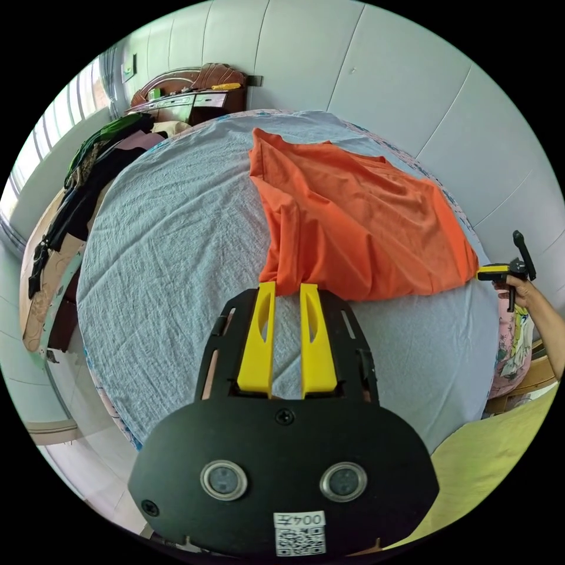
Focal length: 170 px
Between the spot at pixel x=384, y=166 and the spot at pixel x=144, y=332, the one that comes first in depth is the spot at pixel x=144, y=332.
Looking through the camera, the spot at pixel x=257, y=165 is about 30.9 centimeters away.
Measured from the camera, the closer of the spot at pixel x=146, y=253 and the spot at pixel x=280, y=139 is the spot at pixel x=146, y=253.
